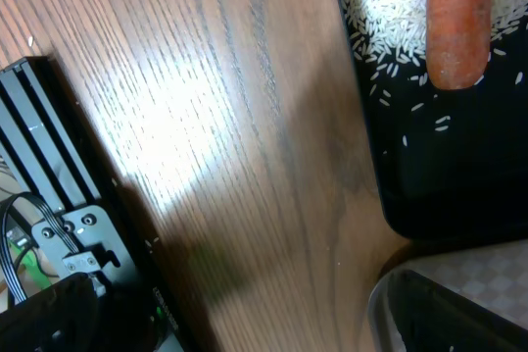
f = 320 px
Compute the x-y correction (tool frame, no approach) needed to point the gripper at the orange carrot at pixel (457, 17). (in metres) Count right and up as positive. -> [+0.109, +0.074]
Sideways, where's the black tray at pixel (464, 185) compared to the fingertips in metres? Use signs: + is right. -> +0.149
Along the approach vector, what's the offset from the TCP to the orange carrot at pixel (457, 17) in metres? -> 0.104
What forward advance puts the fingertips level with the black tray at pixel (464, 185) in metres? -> 0.113
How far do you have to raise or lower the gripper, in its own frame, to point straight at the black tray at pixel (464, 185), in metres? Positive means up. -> -0.025
